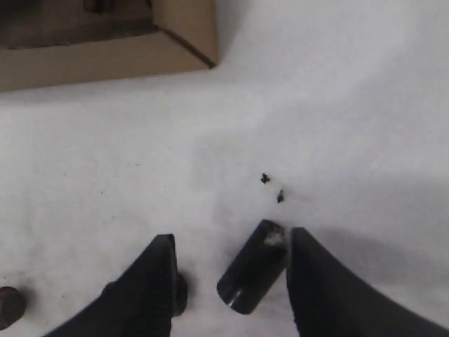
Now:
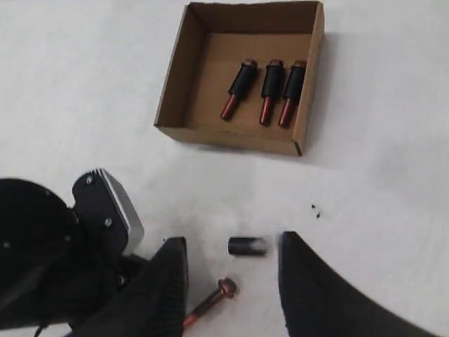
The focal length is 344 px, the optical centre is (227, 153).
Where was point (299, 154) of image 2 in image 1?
[208, 63]
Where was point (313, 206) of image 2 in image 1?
[265, 179]
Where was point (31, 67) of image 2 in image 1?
out of view
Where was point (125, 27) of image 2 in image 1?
out of view
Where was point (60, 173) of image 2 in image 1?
out of view
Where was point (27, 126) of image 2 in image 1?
out of view
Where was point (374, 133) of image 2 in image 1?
out of view
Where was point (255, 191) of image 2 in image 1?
[134, 170]
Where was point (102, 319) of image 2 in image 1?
on the gripper
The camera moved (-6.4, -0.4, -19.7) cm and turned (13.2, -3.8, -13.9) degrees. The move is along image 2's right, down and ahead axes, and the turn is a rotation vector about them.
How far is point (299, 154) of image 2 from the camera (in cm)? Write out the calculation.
In image 1: (208, 63)
Lens distortion: small
Corrected for the turn = (208, 63) rotated by (-13.2, 3.8, 13.9) degrees = (243, 144)
Disparity in x = 243 - 299 = -56 px
Pixels from centre = 243 - 227 = 16 px
Depth = (focal length × move right - pixels from centre × move ahead) / disparity = (344 × (-6.4) - 16 × (-19.7)) / (-56) = (-2201.6 - (-315.2)) / (-56) = -1886.4 / (-56) = 33.7 cm
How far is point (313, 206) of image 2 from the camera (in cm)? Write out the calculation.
In image 1: (265, 179)
Lens distortion: small
Corrected for the turn = (265, 179) rotated by (-13.2, 3.8, 13.9) degrees = (273, 273)
Disparity in y = 273 - 206 = 67 px
Pixels from centre = 273 - 153 = 120 px
Depth = (focal length × move down - pixels from centre × move ahead) / disparity = (344 × (-0.4) - 120 × (-19.7)) / 67 = (-137.6 - (-2364)) / 67 = 2226.4 / 67 = 33.2 cm
